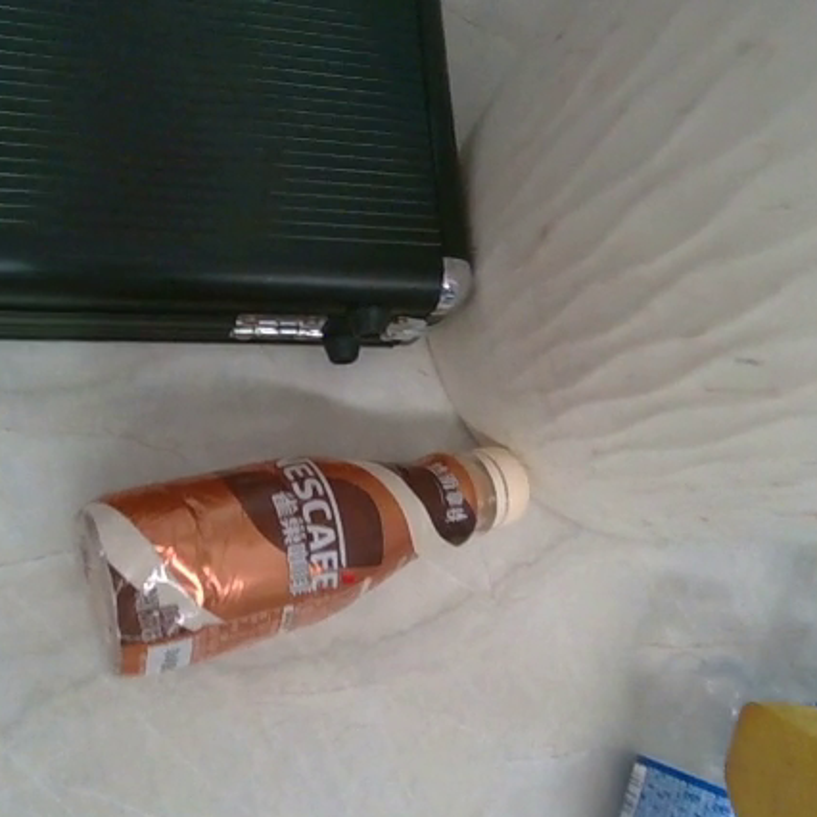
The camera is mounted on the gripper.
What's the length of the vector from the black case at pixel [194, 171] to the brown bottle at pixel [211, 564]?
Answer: About 4.9 inches
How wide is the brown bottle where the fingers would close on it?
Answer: About 2.1 inches
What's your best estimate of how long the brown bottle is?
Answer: About 6.5 inches
